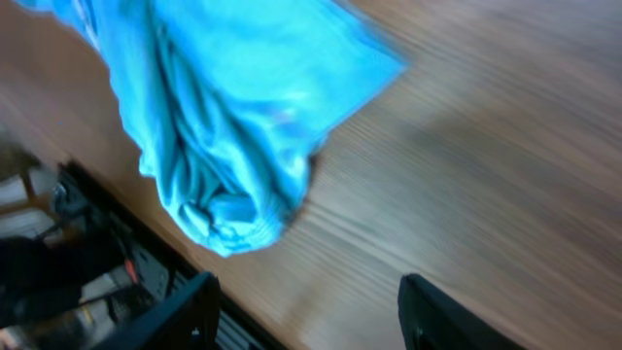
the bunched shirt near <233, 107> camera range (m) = 0.281
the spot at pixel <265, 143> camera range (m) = 0.275
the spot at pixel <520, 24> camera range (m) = 0.171
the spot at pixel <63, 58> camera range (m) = 0.397
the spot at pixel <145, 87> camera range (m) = 0.277
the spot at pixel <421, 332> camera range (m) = 0.079
